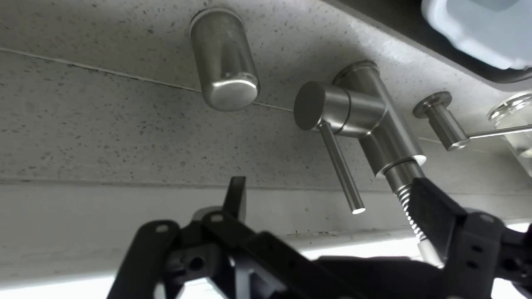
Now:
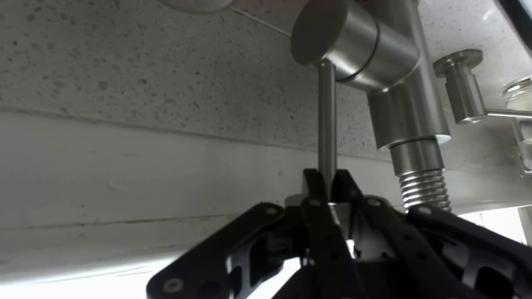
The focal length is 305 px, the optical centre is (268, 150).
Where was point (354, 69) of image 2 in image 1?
[341, 123]
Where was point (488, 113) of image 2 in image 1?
[471, 137]
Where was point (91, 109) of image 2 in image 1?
[178, 179]
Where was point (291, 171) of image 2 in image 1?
[315, 207]
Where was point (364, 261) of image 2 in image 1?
on the gripper
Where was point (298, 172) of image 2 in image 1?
[321, 207]
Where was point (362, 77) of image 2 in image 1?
[347, 127]
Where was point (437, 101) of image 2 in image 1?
[408, 133]
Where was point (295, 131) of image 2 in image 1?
[312, 177]
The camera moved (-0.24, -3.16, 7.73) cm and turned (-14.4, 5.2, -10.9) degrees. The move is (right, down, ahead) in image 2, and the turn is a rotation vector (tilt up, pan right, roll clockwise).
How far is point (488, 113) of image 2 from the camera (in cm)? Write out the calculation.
Same point in image 1: (471, 137)
Lens distortion: small
Without the rotation = (471, 137) rotated by (14.4, -5.2, 10.9) degrees = (444, 97)
Parallax in x = 444 − 488 = -44 px
Pixels from centre = 444 − 268 = 176 px
Depth = (focal length × move right − pixels from centre × move ahead) / parallax = (305 × (-0.24) − 176 × 7.73) / (-44) = (-73.2 − 1360.48) / (-44) = -1433.68 / (-44) = 32.6 cm
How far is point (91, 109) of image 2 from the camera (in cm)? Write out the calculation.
Same point in image 1: (178, 179)
Lens distortion: small
Without the rotation = (178, 179) rotated by (14.4, -5.2, 10.9) degrees = (149, 81)
Parallax in x = 149 − 91 = 58 px
Pixels from centre = 149 − 268 = -119 px
Depth = (focal length × move right − pixels from centre × move ahead) / parallax = (305 × (-0.24) − (-119) × 7.73) / 58 = (-73.2 − (-919.87)) / 58 = 846.67 / 58 = 14.6 cm
